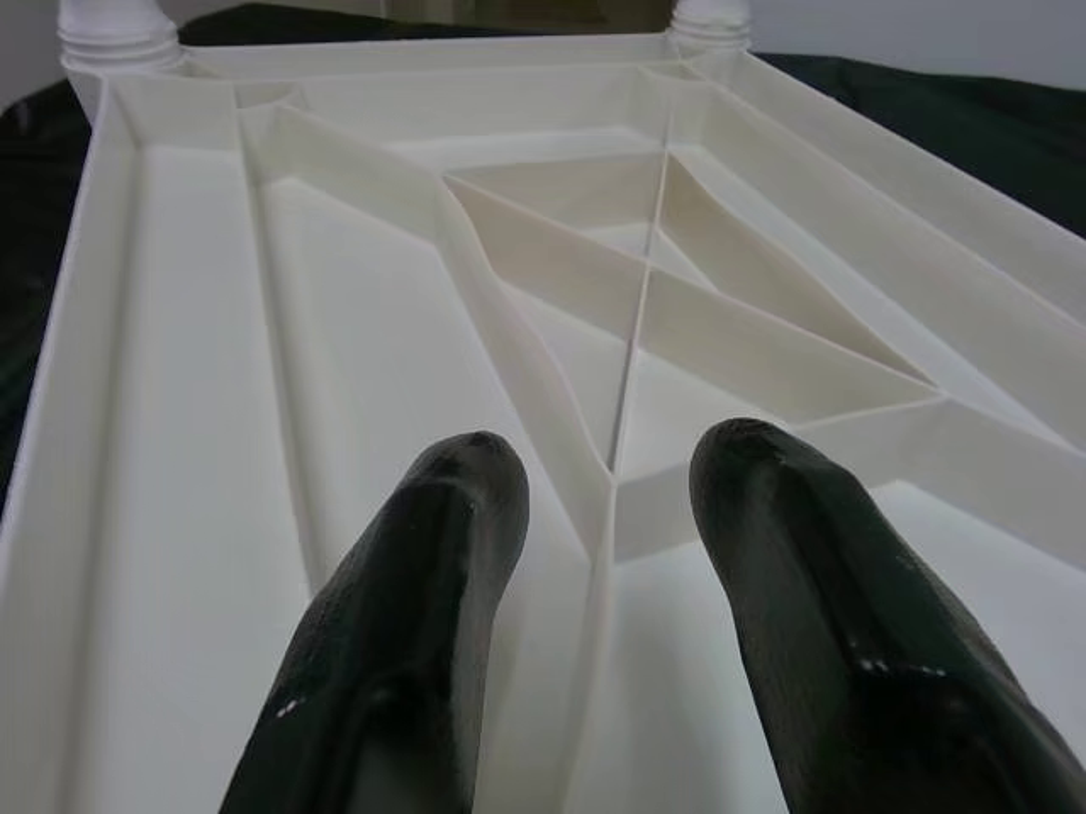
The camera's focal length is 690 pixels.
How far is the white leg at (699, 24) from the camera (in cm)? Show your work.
Real size ~ 4.0 cm
Edges: (672, 24), (749, 24)
Size in the image = 749 - 672 = 77 px
Distance = focal length * real size / size in the image = 690 * 4.0 / 77 = 35.8 cm
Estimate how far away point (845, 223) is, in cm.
27.3
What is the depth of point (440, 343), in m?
0.210
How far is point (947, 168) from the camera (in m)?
0.258
